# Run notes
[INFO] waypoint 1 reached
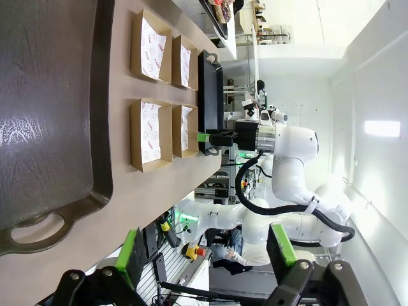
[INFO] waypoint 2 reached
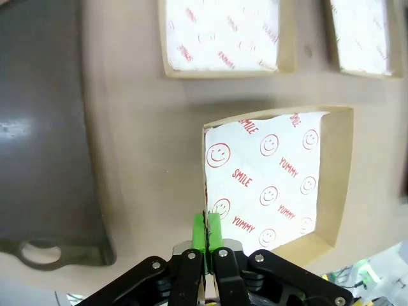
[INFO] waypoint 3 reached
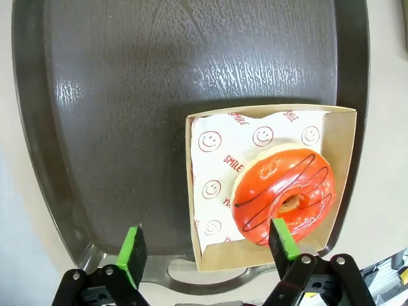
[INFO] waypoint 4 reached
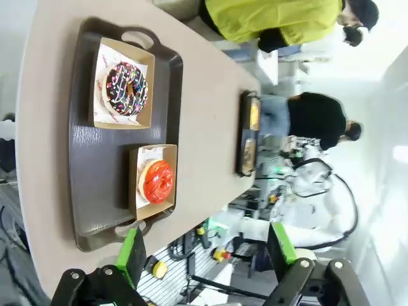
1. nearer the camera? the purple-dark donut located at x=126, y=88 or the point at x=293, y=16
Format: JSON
{"result": "purple-dark donut located at x=126, y=88"}
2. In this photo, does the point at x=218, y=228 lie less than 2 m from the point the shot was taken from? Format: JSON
{"result": true}
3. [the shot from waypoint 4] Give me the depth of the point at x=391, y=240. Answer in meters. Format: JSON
{"result_m": 2.24}
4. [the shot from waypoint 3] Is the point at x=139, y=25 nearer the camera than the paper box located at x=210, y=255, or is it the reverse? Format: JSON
{"result": "point at x=139, y=25"}
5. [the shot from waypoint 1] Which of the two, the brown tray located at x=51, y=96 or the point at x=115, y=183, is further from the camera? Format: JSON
{"result": "point at x=115, y=183"}
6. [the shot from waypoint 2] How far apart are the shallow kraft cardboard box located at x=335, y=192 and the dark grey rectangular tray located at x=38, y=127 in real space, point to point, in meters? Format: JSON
{"result_m": 0.33}
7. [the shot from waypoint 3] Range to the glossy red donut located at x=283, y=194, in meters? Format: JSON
{"result_m": 0.17}
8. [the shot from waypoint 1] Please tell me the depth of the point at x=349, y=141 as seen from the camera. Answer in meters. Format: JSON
{"result_m": 3.44}
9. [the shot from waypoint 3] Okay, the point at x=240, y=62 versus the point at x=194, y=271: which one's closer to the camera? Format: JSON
{"result": "point at x=240, y=62"}
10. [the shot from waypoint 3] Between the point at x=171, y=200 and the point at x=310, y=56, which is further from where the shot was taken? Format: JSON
{"result": "point at x=171, y=200"}
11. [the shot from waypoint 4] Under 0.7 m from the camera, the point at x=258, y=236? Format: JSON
{"result": false}
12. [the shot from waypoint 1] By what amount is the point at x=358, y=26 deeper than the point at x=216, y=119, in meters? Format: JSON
{"result_m": 1.90}
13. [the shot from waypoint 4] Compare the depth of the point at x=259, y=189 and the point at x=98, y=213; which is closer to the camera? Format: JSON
{"result": "point at x=98, y=213"}
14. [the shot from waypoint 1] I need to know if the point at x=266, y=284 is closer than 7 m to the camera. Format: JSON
{"result": true}
